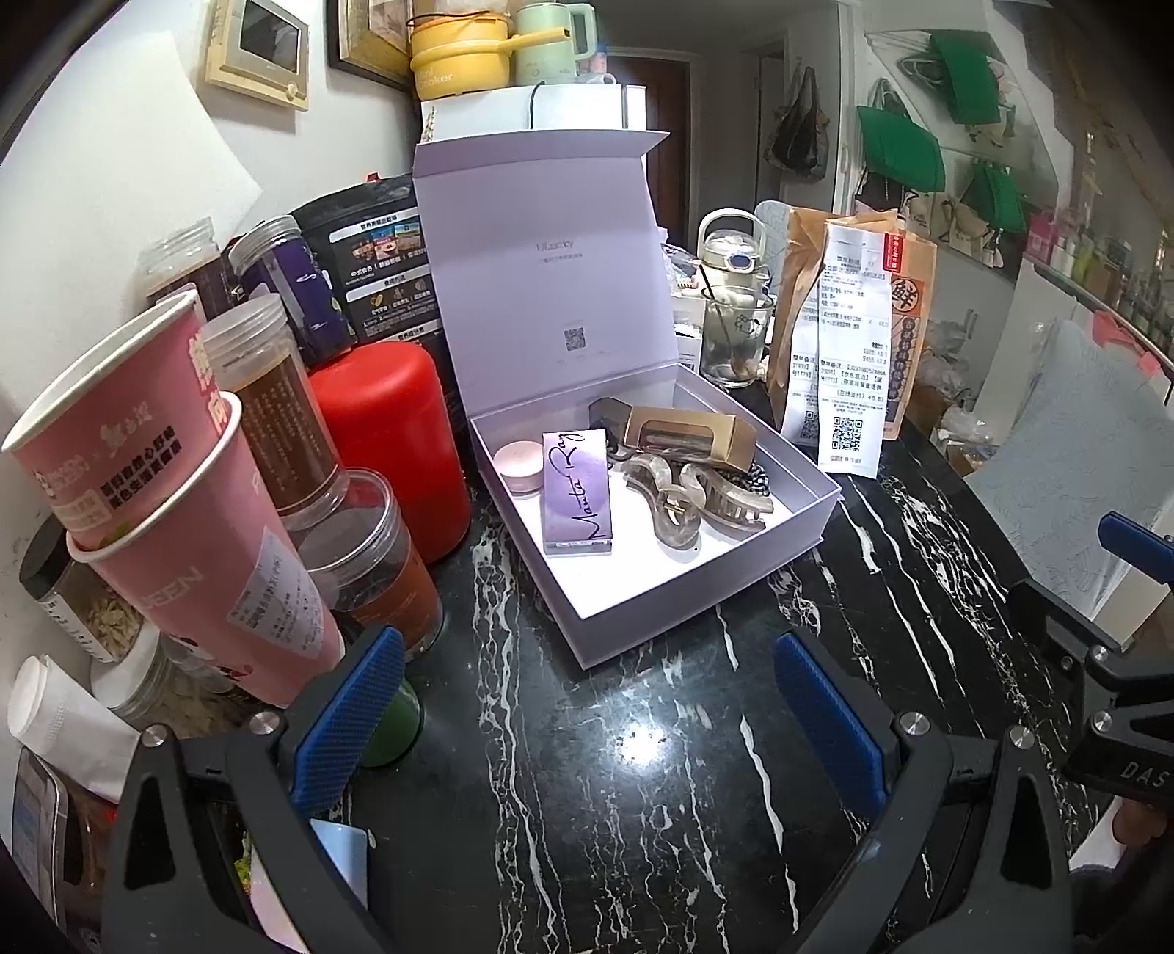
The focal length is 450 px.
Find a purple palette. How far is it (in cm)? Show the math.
Pixel: (577, 492)
Edges: (541, 494), (609, 491)
Size in pixels = √((609 - 541)² + (494 - 491)²) = 68 px
Physical size ≈ 5.1 cm
Depth = focal length × physical size / size in pixels = 450 × 5.1 / 68 = 33.8 cm
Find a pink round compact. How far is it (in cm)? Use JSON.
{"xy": [519, 464], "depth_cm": 38.0}
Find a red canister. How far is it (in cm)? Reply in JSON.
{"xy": [397, 448], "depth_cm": 25.9}
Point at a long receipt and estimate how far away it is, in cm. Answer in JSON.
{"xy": [855, 353], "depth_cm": 35.8}
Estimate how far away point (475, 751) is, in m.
0.230
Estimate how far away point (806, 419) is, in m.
0.395
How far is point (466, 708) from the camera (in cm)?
25.1
